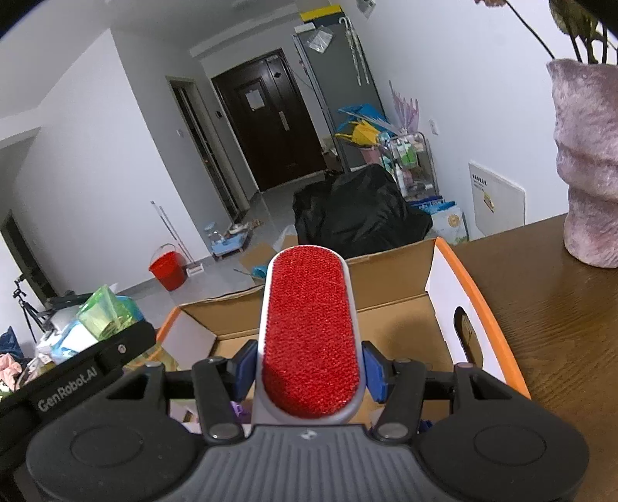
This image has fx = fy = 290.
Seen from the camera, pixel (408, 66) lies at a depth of 1.22 m.
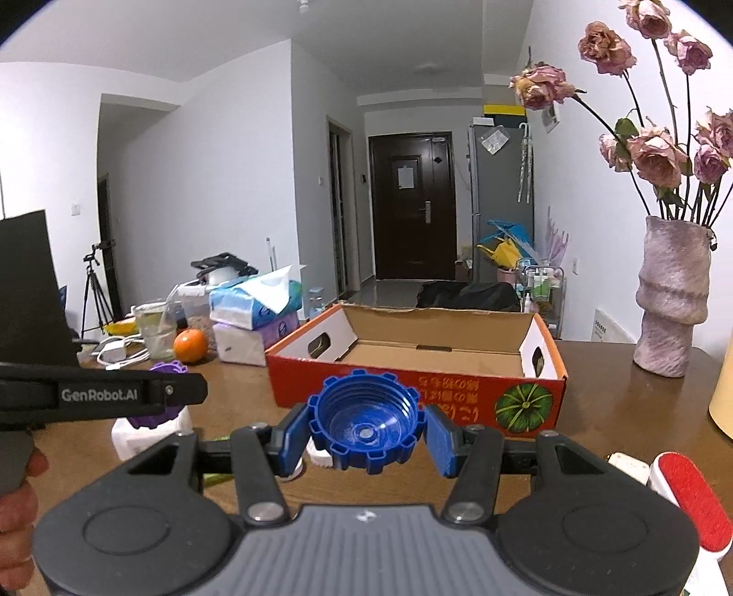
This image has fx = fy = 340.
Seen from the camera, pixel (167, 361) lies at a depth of 0.56 m.
